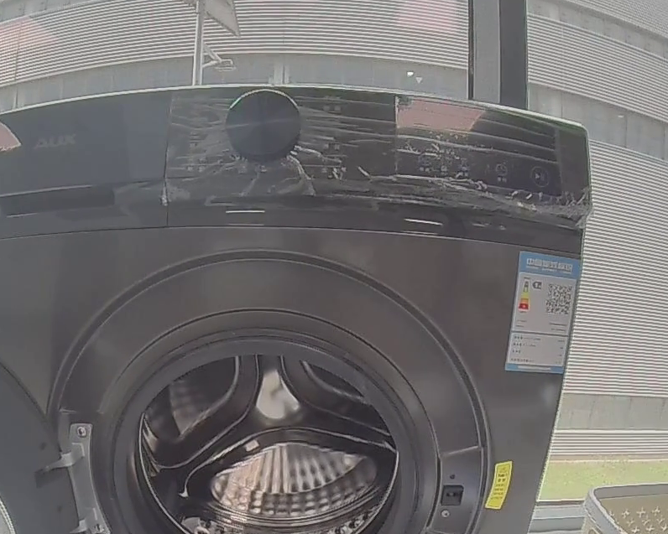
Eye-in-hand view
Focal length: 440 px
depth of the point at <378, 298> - 0.382 m
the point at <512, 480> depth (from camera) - 0.392 m
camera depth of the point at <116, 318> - 0.367 m
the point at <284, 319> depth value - 0.383 m
